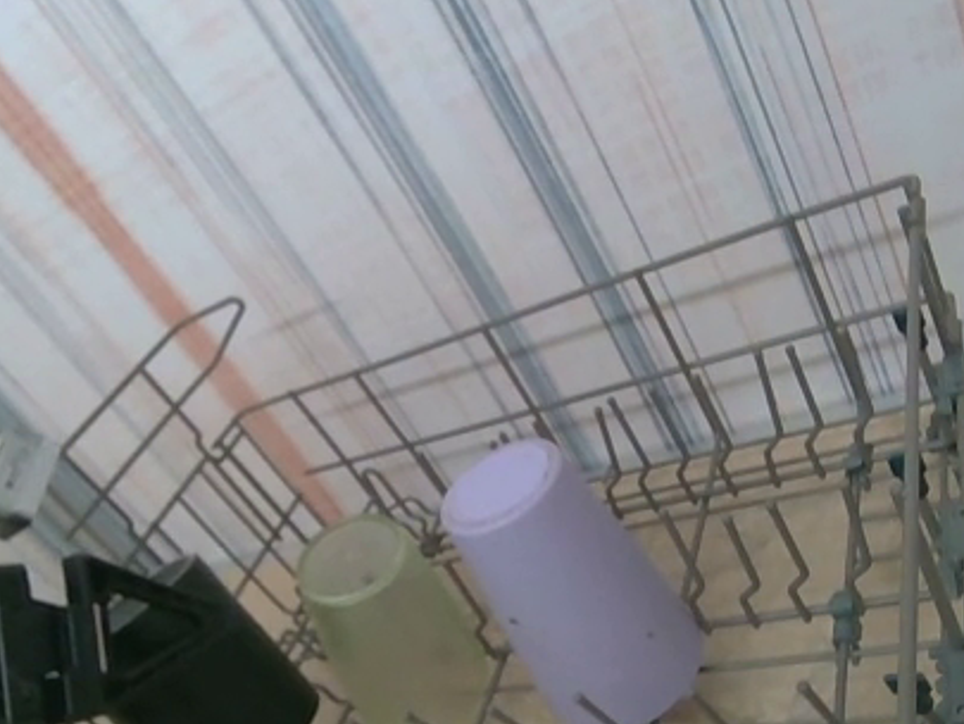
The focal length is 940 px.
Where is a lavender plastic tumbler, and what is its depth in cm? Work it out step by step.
Pixel: (586, 610)
Opposite edges: (475, 464), (662, 714)
Size in pixels = √((662 − 475)² + (714 − 464)²) = 312 px
Physical size ≈ 14.6 cm
Distance = focal length × physical size / size in pixels = 940 × 14.6 / 312 = 44.0 cm
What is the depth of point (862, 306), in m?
0.601
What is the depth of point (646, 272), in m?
0.632
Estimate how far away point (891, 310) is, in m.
0.493
